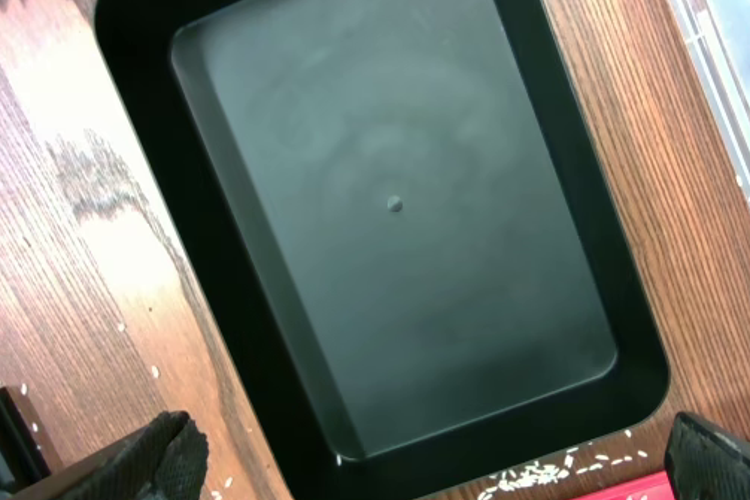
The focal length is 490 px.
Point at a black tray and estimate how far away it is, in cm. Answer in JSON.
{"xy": [361, 124], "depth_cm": 25.2}
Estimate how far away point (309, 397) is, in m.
0.269
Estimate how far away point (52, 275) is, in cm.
27.1
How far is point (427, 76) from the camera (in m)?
0.248
